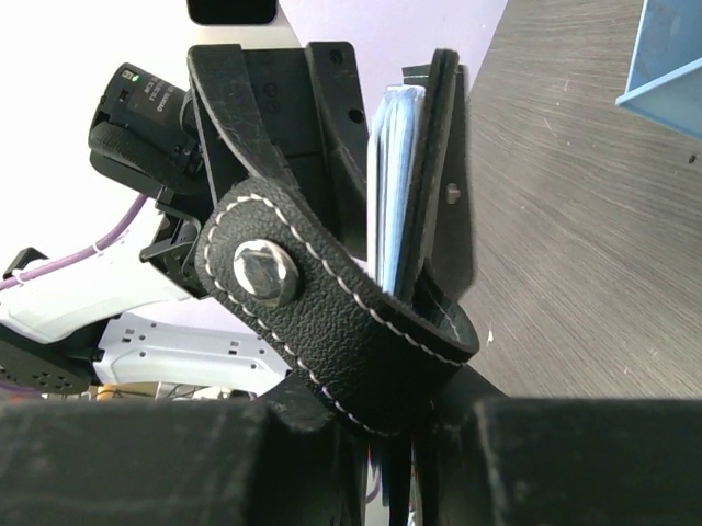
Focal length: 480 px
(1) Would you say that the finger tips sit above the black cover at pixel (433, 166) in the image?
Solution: no
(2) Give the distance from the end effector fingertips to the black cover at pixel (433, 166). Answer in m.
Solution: 0.067
